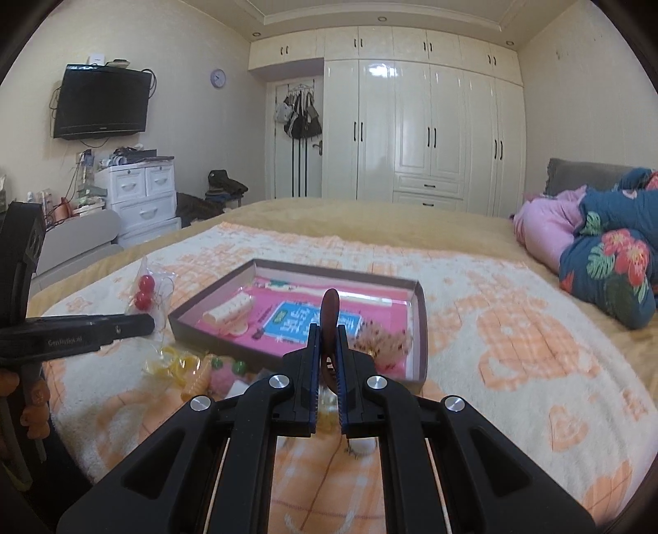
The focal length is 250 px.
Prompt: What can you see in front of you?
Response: I see a bedroom with a bed covered by an orange-and-white cloth, a shallow box with a pink inside and small items on it, white wardrobes behind, and a TV on the left wall.

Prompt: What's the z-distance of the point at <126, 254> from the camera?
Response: Roughly 551 mm from the viewpoint.

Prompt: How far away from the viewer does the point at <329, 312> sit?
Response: Around 115 mm.

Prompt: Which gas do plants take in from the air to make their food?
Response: Carbon dioxide

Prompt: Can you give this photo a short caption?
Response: A gripper reaches over a bed where a shallow box and small wrapped items sit on a patterned towel.

